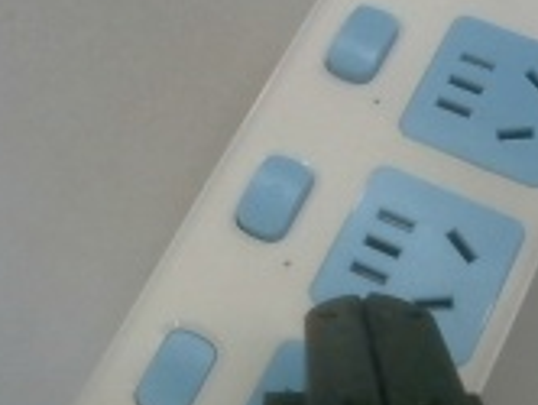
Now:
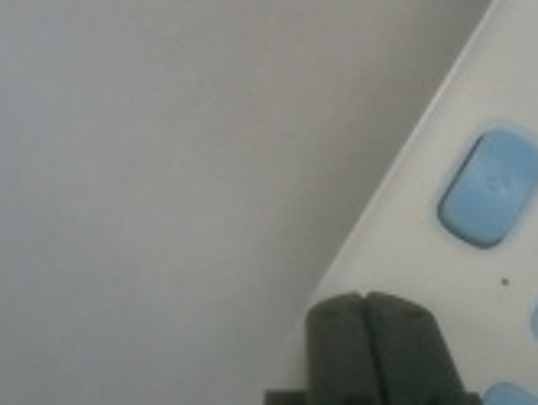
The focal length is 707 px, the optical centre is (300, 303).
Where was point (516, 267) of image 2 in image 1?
[296, 252]
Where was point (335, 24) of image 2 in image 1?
[189, 117]
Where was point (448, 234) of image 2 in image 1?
[243, 234]
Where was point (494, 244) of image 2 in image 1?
[278, 238]
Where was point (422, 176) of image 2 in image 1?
[223, 195]
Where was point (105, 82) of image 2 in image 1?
[17, 174]
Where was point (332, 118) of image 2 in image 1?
[188, 183]
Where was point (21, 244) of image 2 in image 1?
out of view
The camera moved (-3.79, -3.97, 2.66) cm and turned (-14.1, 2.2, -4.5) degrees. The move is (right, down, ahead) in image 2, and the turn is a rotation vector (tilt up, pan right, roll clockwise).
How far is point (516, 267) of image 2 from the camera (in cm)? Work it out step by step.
Match in image 1: (296, 252)
Lens distortion: small
Without the rotation = (296, 252) rotated by (14.1, -2.2, 4.5) degrees = (279, 69)
Disparity in x = 279 - 516 = -237 px
Pixels from centre = 279 - 300 = -21 px
Depth = (focal length · move right - pixels from centre · move ahead) / disparity = (707 · (-3.79) - (-21) · 2.66) / (-237) = (-2679.53 - (-55.86)) / (-237) = -2623.67 / (-237) = 11.1 cm
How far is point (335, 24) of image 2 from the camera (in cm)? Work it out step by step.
Match in image 1: (189, 117)
Lens distortion: small
Without the rotation = (189, 117) rotated by (14.1, -2.2, 4.5) degrees = (172, -99)
Disparity in x = 172 - 335 = -163 px
Pixels from centre = 172 - 300 = -128 px
Depth = (focal length · move right - pixels from centre · move ahead) / disparity = (707 · (-3.79) - (-128) · 2.66) / (-163) = (-2679.53 - (-340.48)) / (-163) = -2339.05 / (-163) = 14.4 cm
